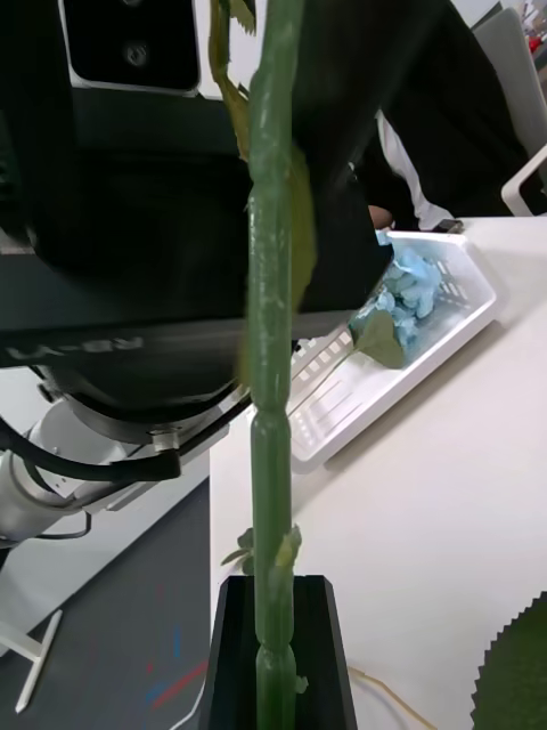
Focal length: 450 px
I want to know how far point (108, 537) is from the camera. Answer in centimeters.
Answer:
approx. 275.7 cm
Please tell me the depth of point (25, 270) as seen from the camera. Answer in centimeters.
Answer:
approx. 9.3 cm
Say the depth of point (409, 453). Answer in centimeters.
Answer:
approx. 52.2 cm
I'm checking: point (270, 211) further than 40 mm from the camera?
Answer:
yes
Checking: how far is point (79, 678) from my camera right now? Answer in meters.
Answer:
approx. 2.172 m
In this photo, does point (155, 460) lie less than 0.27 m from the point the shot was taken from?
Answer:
yes
